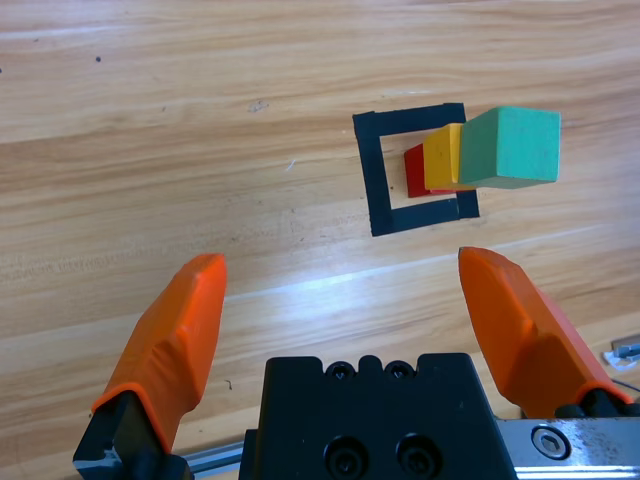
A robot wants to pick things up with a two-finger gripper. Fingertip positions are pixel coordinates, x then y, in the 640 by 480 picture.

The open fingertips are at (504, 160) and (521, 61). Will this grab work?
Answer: No

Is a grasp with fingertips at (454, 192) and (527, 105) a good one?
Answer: Yes

